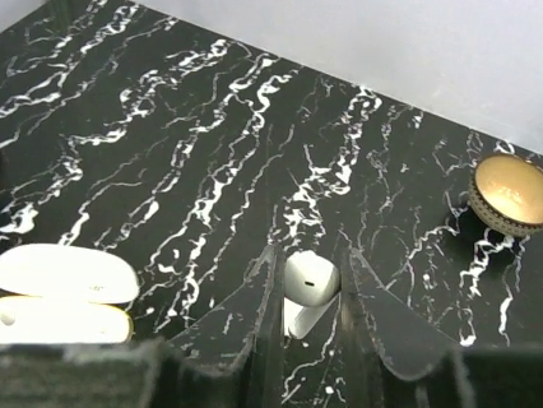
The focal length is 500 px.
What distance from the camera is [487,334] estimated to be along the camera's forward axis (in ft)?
1.692

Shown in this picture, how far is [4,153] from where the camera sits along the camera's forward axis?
1.979ft

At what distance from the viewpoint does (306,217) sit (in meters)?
0.589

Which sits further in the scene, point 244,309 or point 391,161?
point 391,161

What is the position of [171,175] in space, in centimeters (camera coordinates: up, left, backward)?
(3.4, 11.8, -60.7)

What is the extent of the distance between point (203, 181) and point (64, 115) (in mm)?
203

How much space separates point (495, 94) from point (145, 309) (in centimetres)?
53.0

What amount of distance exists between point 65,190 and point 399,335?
55.9 cm

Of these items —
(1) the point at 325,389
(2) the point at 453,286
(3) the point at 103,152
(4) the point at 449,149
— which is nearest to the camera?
(1) the point at 325,389

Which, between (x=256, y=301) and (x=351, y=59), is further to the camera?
(x=351, y=59)

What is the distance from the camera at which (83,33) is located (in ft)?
2.471

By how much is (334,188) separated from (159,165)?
0.702 ft

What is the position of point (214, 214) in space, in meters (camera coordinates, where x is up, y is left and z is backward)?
(-0.012, 0.063, -0.579)

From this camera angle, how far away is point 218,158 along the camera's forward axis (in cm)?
63.1

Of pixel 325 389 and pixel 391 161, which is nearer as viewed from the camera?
pixel 325 389

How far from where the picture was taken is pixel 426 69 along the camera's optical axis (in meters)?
0.684

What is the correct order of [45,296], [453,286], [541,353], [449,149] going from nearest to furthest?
1. [541,353]
2. [45,296]
3. [453,286]
4. [449,149]

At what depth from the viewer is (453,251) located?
22.76 inches

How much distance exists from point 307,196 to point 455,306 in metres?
0.212

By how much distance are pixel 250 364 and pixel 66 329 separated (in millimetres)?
148

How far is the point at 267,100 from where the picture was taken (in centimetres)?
70.6

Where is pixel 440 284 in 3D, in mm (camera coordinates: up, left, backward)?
(-91, -190, -549)

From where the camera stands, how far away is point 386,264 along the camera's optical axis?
55.8 centimetres
